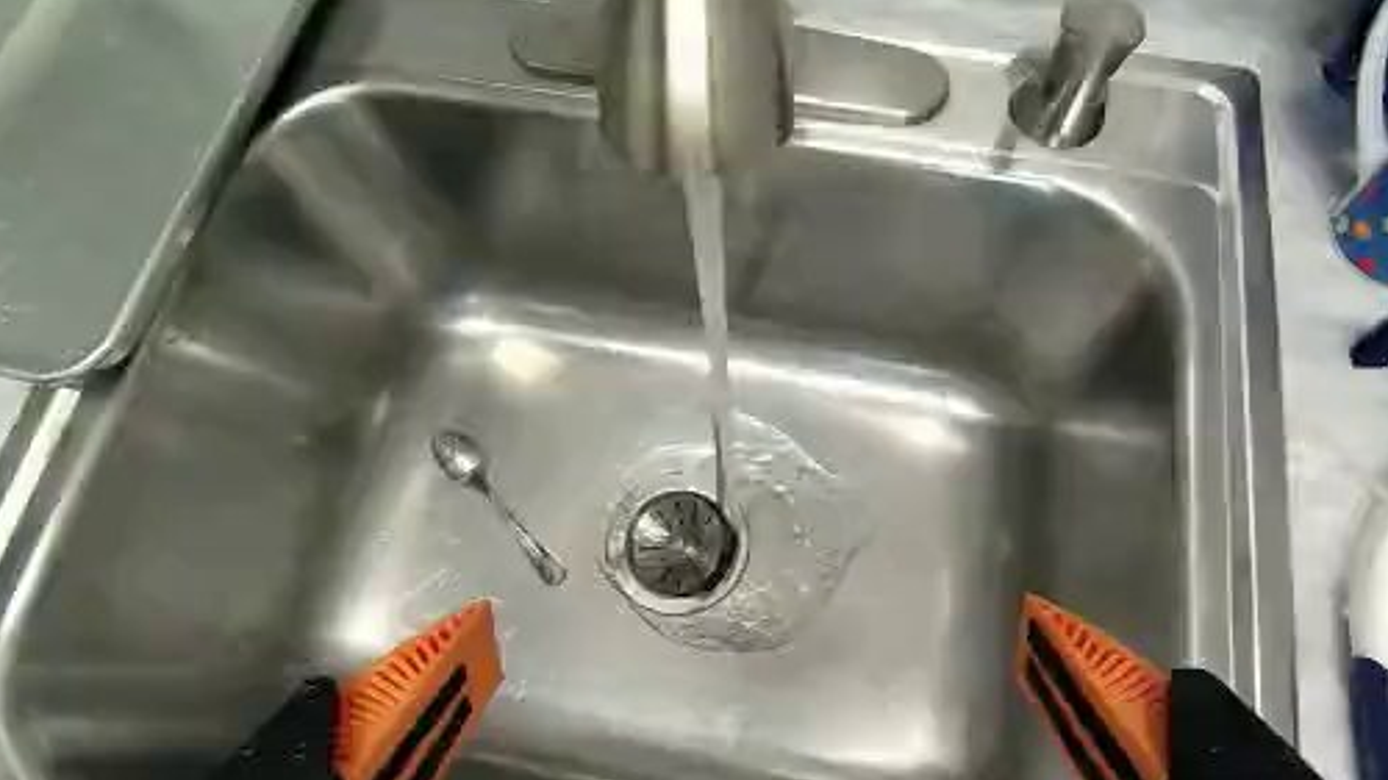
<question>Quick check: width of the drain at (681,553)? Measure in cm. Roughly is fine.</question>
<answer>9 cm.</answer>
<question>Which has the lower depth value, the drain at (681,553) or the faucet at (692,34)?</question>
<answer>The faucet.</answer>
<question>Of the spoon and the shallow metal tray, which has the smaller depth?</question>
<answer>The shallow metal tray.</answer>
